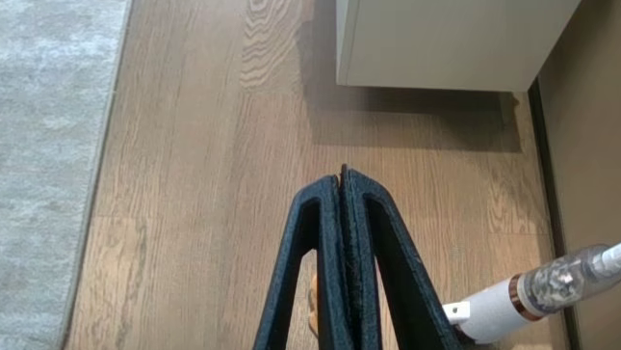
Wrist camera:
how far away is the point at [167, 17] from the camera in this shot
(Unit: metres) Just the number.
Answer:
1.44
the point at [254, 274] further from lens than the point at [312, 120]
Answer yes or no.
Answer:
No
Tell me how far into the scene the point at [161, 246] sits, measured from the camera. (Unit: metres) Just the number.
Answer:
1.16
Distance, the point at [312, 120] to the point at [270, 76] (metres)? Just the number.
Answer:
0.15
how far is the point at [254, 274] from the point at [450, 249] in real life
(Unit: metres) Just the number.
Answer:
0.38
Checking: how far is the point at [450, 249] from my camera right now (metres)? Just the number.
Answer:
1.20
